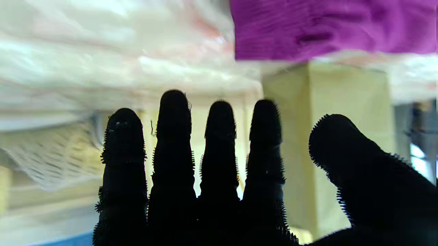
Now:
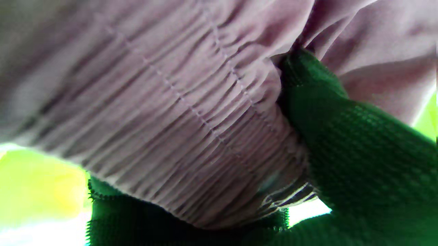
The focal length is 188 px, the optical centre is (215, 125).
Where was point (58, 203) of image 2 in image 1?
out of view
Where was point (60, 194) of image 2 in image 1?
out of view
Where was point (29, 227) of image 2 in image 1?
out of view
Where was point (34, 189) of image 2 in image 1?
out of view
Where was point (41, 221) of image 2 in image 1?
out of view
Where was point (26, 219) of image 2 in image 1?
out of view
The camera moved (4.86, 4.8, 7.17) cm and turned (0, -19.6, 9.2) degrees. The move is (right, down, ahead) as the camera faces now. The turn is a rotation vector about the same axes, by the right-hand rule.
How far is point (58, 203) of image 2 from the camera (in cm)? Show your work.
Same point in image 1: out of view, so can't triangulate
Estimated depth ≈ 40.9 cm
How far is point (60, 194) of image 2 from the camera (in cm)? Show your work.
Same point in image 1: out of view, so can't triangulate
Estimated depth ≈ 42.0 cm
